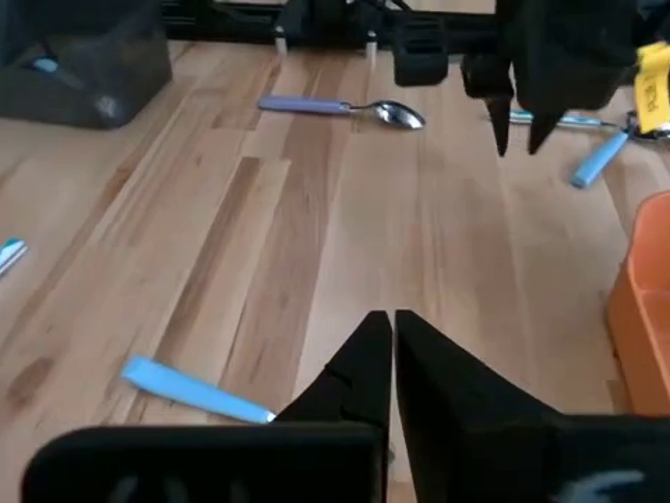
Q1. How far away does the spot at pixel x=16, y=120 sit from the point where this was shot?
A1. about 17.7 inches

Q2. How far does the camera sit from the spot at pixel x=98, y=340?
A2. about 11.2 inches

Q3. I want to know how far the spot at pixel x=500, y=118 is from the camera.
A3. about 12.6 inches

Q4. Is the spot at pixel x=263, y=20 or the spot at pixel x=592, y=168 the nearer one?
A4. the spot at pixel x=592, y=168

